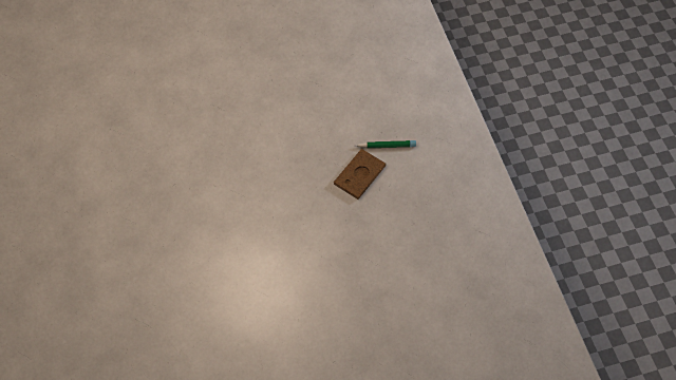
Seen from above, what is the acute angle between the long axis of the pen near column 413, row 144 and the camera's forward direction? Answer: 87 deg.
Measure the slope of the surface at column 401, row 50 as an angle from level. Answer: 0 deg.
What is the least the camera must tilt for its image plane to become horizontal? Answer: 29 deg.
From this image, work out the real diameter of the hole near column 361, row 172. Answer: 2.5 cm.
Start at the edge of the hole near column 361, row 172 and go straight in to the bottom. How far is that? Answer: 0.5 cm.
